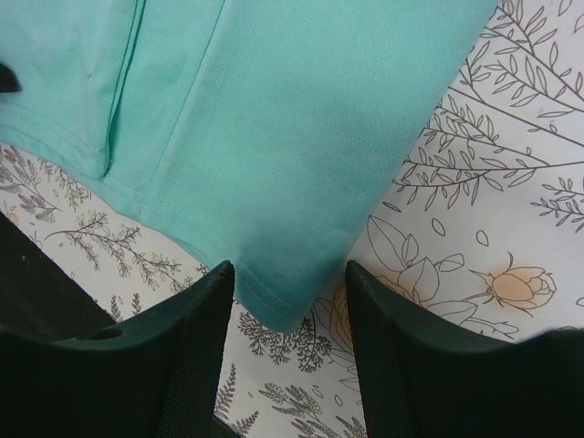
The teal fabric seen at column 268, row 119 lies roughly 6.3 cm from the fingertips.
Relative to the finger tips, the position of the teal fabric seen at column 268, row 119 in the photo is higher.
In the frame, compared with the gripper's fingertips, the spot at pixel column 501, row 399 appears lower.
